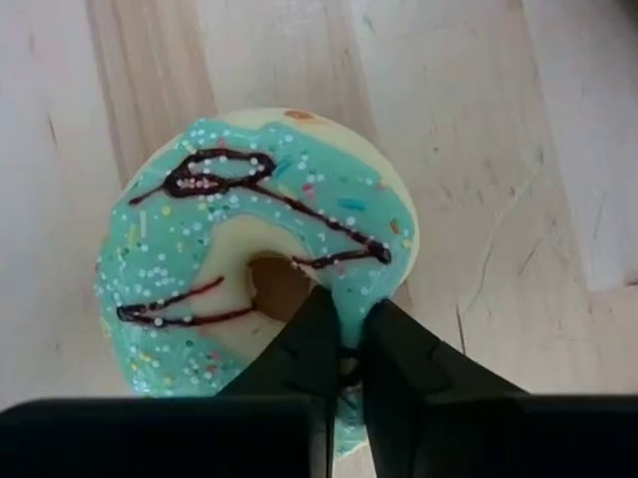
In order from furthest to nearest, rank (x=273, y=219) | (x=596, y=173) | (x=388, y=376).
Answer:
(x=596, y=173), (x=273, y=219), (x=388, y=376)

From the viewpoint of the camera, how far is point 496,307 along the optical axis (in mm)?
117

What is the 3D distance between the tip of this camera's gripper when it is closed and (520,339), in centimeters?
4.7

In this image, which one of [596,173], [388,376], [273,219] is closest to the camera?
[388,376]

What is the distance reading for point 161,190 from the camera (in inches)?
3.76

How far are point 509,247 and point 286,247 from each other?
0.063m

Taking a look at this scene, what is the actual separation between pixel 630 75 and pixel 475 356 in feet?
0.280

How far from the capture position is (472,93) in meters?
0.118

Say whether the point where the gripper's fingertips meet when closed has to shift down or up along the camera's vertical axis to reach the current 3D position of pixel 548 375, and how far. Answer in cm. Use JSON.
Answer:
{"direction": "down", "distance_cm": 1.9}

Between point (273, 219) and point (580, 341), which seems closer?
point (273, 219)

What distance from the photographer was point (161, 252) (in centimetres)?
9.6

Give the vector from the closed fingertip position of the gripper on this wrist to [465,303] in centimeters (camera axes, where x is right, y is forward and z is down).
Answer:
(3.1, 0.9, 0.0)

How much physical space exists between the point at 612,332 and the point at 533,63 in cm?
7.5

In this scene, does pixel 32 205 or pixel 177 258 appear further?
pixel 32 205

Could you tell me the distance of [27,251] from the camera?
0.428 feet

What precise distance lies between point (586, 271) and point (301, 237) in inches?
3.10

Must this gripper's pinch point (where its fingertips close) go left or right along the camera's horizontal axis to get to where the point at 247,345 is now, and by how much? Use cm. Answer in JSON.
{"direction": "left", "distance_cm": 2.5}

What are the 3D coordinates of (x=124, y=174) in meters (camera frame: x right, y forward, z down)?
(-0.058, 0.127, -0.019)

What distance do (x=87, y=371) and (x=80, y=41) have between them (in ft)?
0.328

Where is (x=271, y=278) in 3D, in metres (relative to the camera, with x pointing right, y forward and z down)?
(-0.011, 0.102, 0.009)

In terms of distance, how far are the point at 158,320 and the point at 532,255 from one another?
3.80 inches

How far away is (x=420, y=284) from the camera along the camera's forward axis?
119 mm

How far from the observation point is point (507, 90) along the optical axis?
11.7 centimetres

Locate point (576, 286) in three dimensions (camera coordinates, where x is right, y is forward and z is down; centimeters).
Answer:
(6.8, 11.5, 1.3)

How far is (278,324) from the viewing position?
0.331ft

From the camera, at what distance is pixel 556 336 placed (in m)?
0.116

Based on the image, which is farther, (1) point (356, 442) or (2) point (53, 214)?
(2) point (53, 214)
